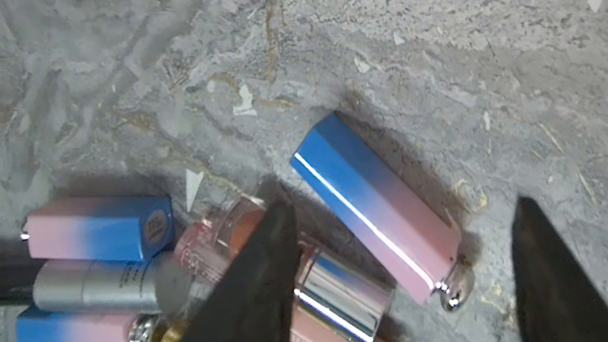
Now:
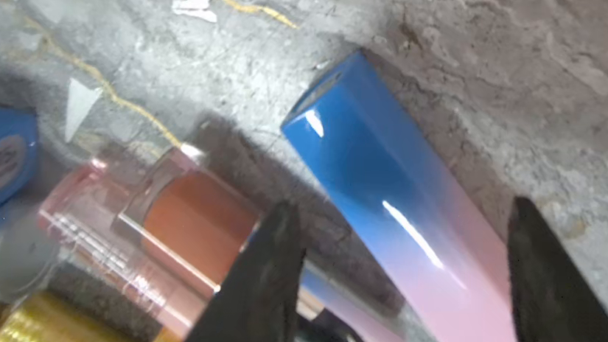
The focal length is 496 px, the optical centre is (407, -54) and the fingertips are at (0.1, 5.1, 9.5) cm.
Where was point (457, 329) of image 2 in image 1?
[409, 272]
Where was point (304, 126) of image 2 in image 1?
[299, 160]
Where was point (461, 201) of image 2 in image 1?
[407, 194]
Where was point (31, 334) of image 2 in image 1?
[175, 339]
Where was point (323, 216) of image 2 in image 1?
[336, 227]
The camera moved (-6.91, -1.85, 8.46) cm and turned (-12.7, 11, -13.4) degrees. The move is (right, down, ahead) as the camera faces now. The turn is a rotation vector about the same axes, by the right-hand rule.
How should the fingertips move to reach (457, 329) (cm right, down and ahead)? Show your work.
Match in image 1: (409, 272)
Lens distortion: small
Without the rotation = (409, 272) rotated by (12.7, -11, 13.4) degrees = (260, 122)
Disparity in y = 122 - 329 = -207 px
Pixels from centre = 122 - (-54) = 176 px
Depth = (focal length * move down - pixels from centre * move ahead) / disparity = (496 * (-1.85) - 176 * 8.46) / (-207) = (-917.6 - 1488.96) / (-207) = -2406.56 / (-207) = 11.6 cm
Right of the camera: about 1.2 cm
Down from the camera: about 8.4 cm
From the fingertips = (right, down, depth) - fingertips = (1.2, 8.4, 11.6) - (0.1, 5.1, 9.5) = (1.1, 3.3, 2.1) cm
Between the fingers? no
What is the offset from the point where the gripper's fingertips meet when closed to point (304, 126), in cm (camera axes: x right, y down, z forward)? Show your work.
Match in image 1: (299, 160)
Lens distortion: small
Without the rotation = (299, 160) rotated by (12.7, -11, 13.4) degrees = (169, 9)
Disparity in x = 169 - 304 = -135 px
Pixels from centre = 169 - 407 = -238 px
Depth = (focal length * move right - pixels from centre * move ahead) / disparity = (496 * (-6.91) - (-238) * 8.46) / (-135) = (-3427.36 - (-2013.48)) / (-135) = -1413.88 / (-135) = 10.5 cm
Right of the camera: about -2.2 cm
Down from the camera: about 3.5 cm
From the fingertips = (right, down, depth) - fingertips = (-2.2, 3.5, 10.5) - (0.1, 5.1, 9.5) = (-2.3, -1.6, 1.0) cm
Between the fingers? no
